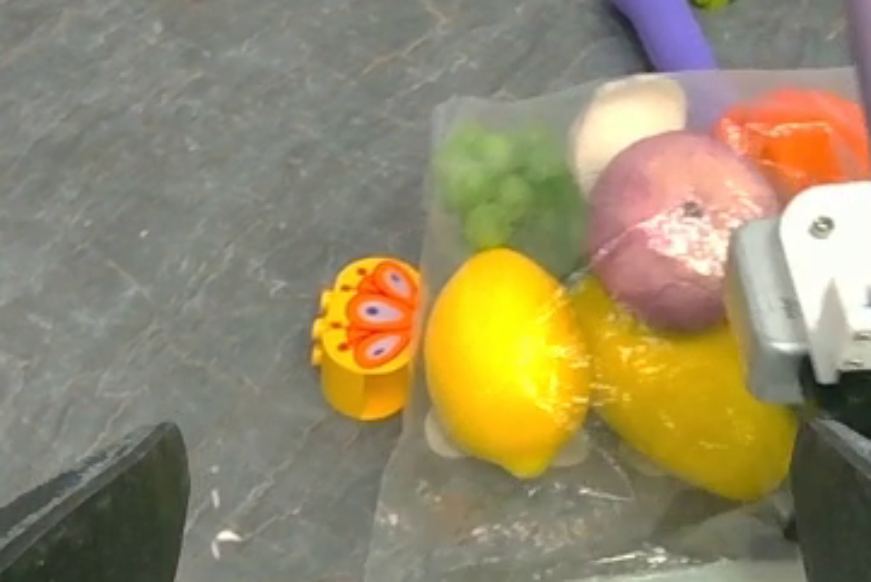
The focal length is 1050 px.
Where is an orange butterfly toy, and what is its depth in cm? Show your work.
Position in the image: (363, 334)
Edge pixels: (355, 417), (372, 259)
Size in the image = sqrt((372 - 355)**2 + (417 - 259)**2) = 159 px
True size ~ 6.8 cm
Distance from the camera = focal length * true size / size in the image = 1050 * 6.8 / 159 = 44.9 cm
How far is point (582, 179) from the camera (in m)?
0.419
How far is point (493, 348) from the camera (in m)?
0.390
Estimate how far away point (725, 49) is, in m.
0.664
